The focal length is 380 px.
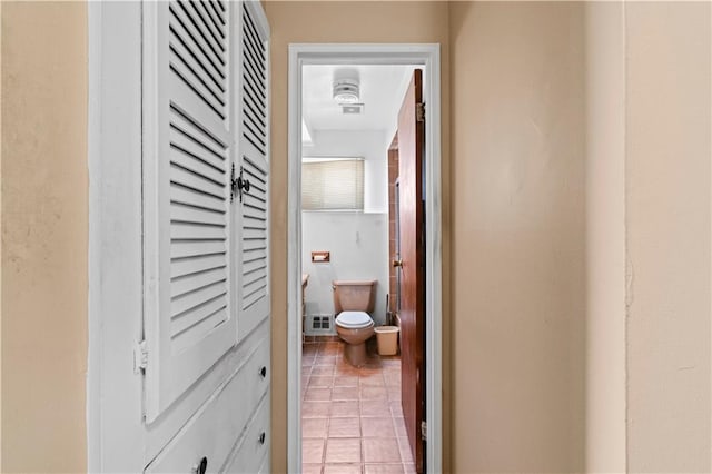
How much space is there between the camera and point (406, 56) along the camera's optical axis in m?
1.68

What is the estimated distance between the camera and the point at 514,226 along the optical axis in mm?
1001

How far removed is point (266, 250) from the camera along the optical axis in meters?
1.57

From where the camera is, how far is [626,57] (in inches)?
22.1

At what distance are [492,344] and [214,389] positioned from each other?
804 millimetres

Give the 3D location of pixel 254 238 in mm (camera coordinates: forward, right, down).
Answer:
(1382, -370, 6)

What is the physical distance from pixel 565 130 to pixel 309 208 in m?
3.78

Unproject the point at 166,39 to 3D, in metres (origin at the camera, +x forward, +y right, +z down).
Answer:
(0.70, -0.35, -0.36)

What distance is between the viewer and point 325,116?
12.8ft

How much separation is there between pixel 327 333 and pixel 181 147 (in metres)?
3.86

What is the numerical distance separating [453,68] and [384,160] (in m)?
2.81

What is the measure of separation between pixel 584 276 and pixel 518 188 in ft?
1.16

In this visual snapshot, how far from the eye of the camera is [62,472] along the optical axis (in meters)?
0.52

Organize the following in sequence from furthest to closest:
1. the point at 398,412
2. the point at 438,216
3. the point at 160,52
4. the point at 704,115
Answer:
the point at 398,412 → the point at 438,216 → the point at 160,52 → the point at 704,115

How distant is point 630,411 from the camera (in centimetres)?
56

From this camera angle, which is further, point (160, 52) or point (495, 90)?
point (495, 90)

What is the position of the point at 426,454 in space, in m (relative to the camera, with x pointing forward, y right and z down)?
(1.74, 0.32, 0.99)

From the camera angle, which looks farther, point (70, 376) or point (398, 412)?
point (398, 412)

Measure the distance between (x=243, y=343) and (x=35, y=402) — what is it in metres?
0.79

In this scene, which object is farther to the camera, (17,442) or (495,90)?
(495,90)

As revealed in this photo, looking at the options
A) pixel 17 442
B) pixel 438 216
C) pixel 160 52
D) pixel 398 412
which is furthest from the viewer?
pixel 398 412

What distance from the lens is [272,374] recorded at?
1678 millimetres

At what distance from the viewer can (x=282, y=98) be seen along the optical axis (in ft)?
5.49
